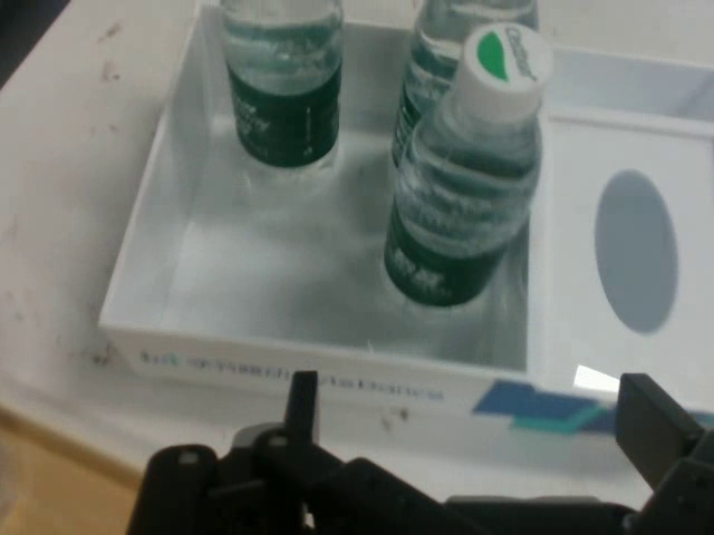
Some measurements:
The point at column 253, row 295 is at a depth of 38 centimeters.
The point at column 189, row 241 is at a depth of 40 centimeters.
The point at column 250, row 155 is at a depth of 38 centimeters.
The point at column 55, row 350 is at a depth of 37 centimeters.
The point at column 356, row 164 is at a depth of 42 centimeters.
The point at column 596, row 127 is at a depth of 36 centimeters.
